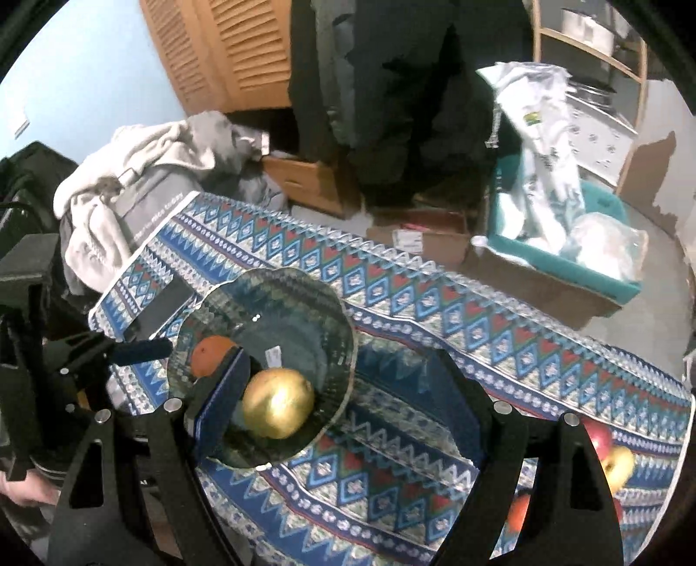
<question>Let me know the depth of pixel <255, 368>. A rough figure will do. Say it as you would aloud.</question>
<answer>Three hundred thirteen millimetres</answer>
<question>How far from the camera would you say pixel <257, 322> is? A rough figure will do. Say it as you would aloud.</question>
<answer>Three hundred thirty-eight millimetres</answer>
<question>How far into the scene is pixel <485, 325>, counting from the camera? A rough figure will do. Say it as you would aloud.</question>
<answer>Two hundred sixty-nine millimetres</answer>
